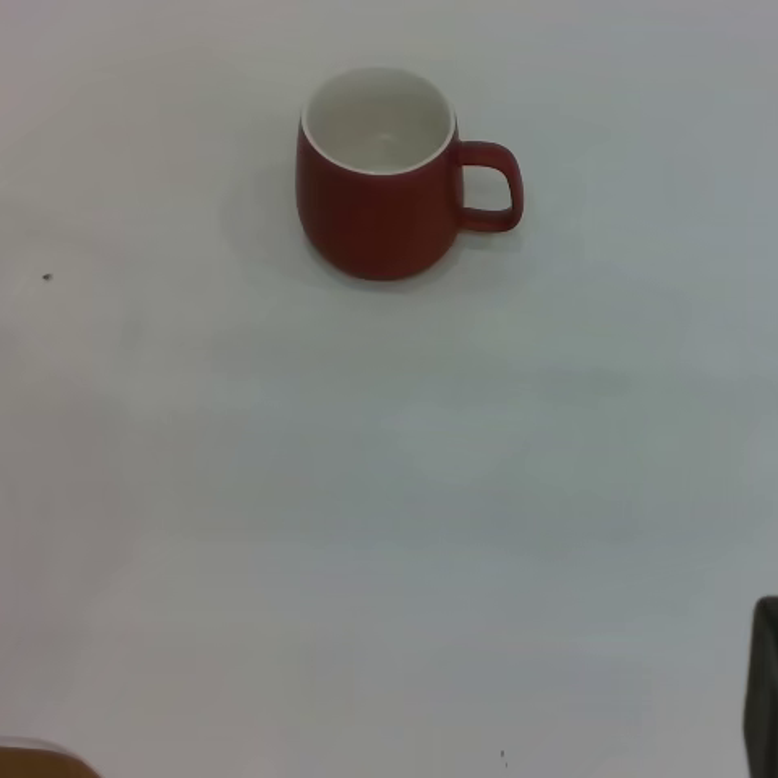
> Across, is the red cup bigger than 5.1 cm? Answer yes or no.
Yes.
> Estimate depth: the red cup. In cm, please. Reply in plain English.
49.8 cm or so.
